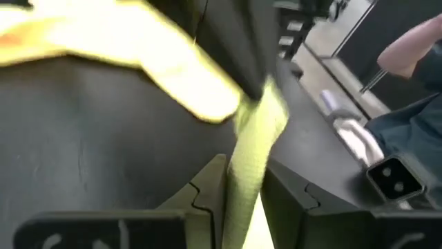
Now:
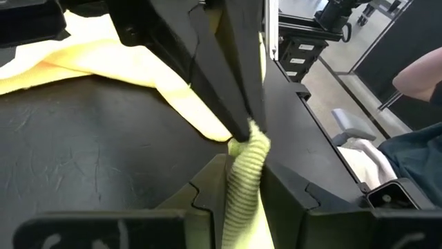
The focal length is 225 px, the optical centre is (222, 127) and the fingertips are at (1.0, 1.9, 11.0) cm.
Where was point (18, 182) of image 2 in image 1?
out of view
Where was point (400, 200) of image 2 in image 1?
[401, 172]
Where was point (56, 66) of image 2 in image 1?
[23, 44]
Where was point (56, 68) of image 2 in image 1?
[23, 46]
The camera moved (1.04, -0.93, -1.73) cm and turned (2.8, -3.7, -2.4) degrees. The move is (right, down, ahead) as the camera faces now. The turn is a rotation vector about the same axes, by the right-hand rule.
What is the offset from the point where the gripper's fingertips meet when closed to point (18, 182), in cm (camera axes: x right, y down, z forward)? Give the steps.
In image 1: out of view, so can't triangulate
Depth by eye ≈ 18.7 cm
Right of the camera ≈ -17.3 cm
Down from the camera ≈ 4.7 cm
From the fingertips = (right, down, depth) - fingertips = (-17.3, 4.7, 18.7) - (1.0, 1.9, 11.0) = (-18.3, 2.8, 7.7) cm
If I closed now, would that point be between the fingertips? no
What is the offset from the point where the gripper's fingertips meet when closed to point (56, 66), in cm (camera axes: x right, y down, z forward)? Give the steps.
In image 1: (23, 44)
Lens distortion: small
Corrected for the turn = (23, 44) rotated by (-2.8, 3.7, 2.4) degrees = (54, 53)
Disparity in y = 53 - 66 = -13 px
Pixels from centre = 53 - 127 = -74 px
Depth = (focal length × move down - pixels from centre × move ahead) / disparity = (225 × (-0.93) - (-74) × (-1.73)) / (-13) = (-209.25 - 128.02) / (-13) = -337.27 / (-13) = 25.9 cm
Right of the camera ≈ -19.5 cm
Down from the camera ≈ -7.1 cm
From the fingertips = (right, down, depth) - fingertips = (-19.5, -7.1, 25.9) - (1.0, 1.9, 11.0) = (-20.5, -9.0, 14.9) cm
If I closed now, would that point be between the fingertips? no
